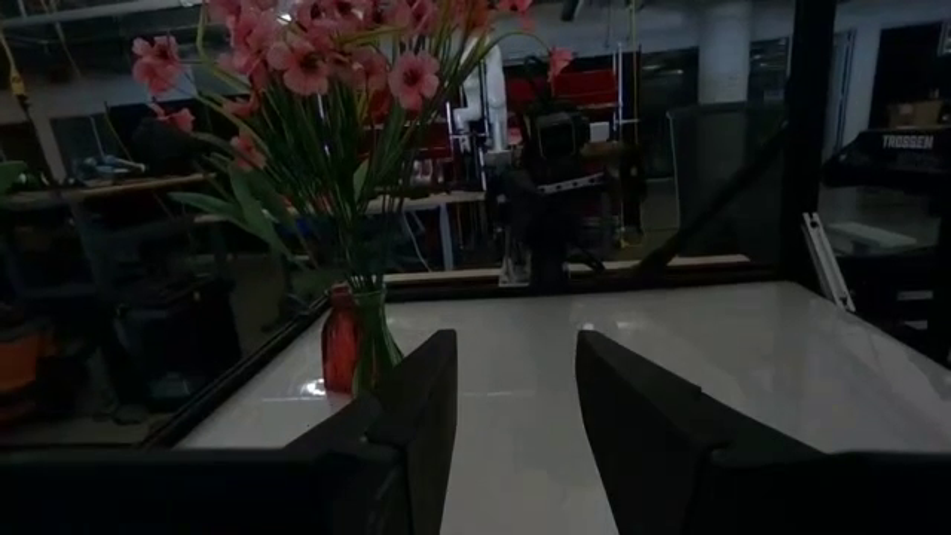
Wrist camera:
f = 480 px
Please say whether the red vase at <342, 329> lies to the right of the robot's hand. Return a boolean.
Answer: False
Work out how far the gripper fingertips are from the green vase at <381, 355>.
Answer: 33.7cm
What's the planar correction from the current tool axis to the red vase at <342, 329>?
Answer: 14.8cm to the left, then 16.3cm down
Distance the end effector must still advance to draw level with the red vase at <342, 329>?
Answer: 33.6cm
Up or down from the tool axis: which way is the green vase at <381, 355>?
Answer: Down
